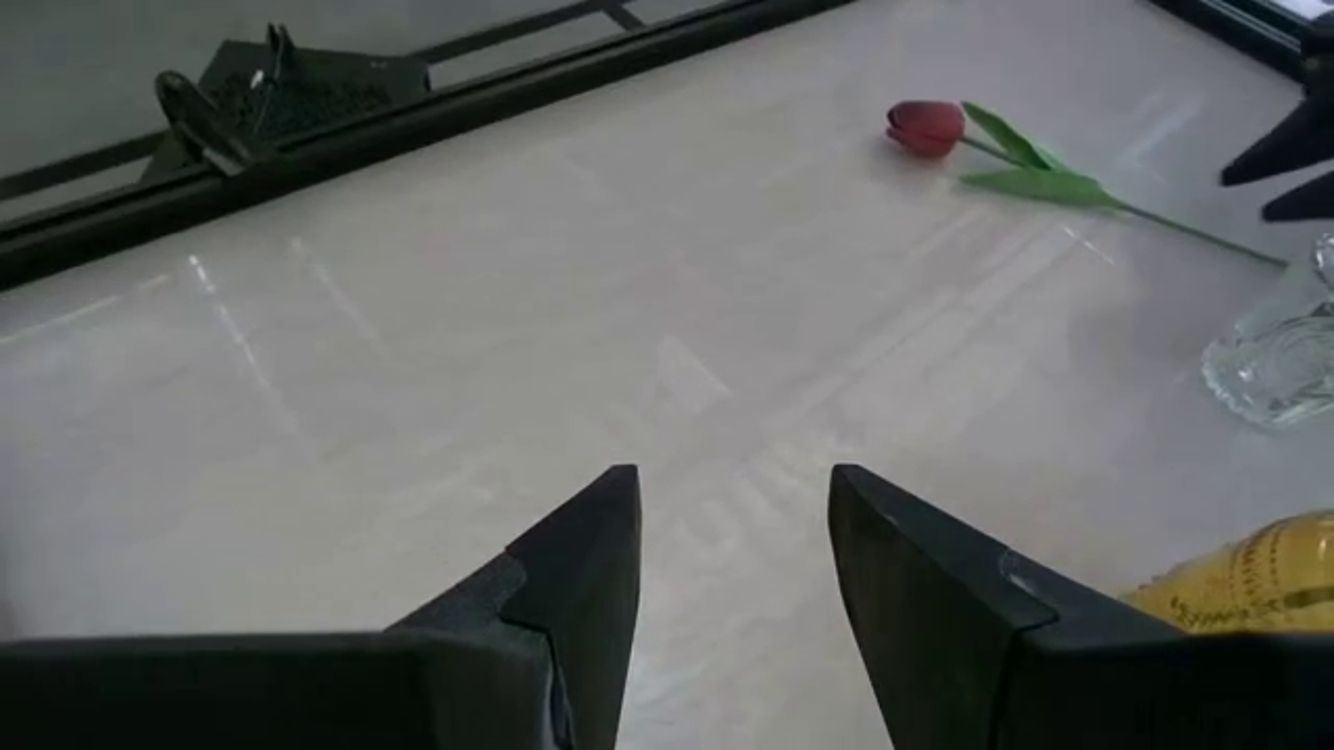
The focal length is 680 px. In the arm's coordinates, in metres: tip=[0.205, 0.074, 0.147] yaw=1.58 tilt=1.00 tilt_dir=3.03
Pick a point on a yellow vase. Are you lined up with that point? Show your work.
Yellow vase: at (1253, 584)
Where the gripper would land if lowered straight down: (619, 703)
Gap right in the image ≈ 0.172 m
Gap up in the image ≈ 0.018 m
Image right, in the arm's axes = (cos(yaw), sin(yaw)) = (cos(1.58), sin(1.58)) = (-0.009, 1.000)
Image up, in the arm's axes = (-sin(yaw), cos(yaw)) = (-1.000, -0.009)
Move = gap right * image right + gap up * image up = 0.172 * (-0.009, 1.000) + 0.018 * (-1.000, -0.009) = (-0.020, 0.172) m
Goal = tip + move = (0.205, 0.074) + (-0.020, 0.172) = (0.185, 0.246) m
Distance to move = sqrt((-0.020)^2 + 0.172^2) = 0.173 m
Lined up (within 0.02 m)? 0.173 >= 0.02, so no
